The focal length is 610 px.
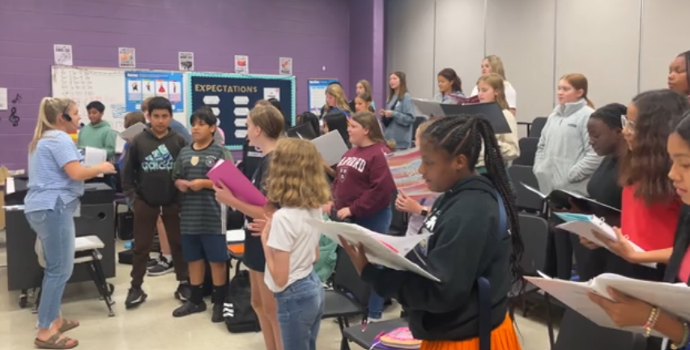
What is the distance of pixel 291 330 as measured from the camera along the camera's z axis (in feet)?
8.02

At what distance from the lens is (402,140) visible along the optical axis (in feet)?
20.0

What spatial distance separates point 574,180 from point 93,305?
3.43 metres

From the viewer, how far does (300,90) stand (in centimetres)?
872

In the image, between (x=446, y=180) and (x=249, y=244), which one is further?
(x=249, y=244)

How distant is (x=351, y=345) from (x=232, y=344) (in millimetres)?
717

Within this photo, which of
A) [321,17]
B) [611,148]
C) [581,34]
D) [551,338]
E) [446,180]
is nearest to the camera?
[446,180]

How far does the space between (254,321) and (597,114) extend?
2.40 metres

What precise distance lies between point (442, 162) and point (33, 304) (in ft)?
12.8

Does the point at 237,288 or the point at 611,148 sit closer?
the point at 611,148

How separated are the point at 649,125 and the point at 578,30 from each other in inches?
193

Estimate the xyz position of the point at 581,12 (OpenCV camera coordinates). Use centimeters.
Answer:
(252, -173, 648)

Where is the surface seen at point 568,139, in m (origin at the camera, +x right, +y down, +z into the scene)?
(1.43, -0.23, 3.90)

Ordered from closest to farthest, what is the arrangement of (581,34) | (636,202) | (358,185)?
(636,202) < (358,185) < (581,34)

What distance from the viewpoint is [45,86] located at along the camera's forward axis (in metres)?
7.04

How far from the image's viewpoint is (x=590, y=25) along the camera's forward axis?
641 centimetres

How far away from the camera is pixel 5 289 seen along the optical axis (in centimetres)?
480

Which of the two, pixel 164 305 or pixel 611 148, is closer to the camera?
pixel 611 148

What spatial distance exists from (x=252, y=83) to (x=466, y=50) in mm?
2885

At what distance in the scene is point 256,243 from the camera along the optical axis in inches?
114

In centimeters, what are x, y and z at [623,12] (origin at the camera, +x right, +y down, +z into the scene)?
(280, -163, 613)

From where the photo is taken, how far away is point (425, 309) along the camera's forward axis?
61.1 inches

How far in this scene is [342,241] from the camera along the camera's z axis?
64.7 inches
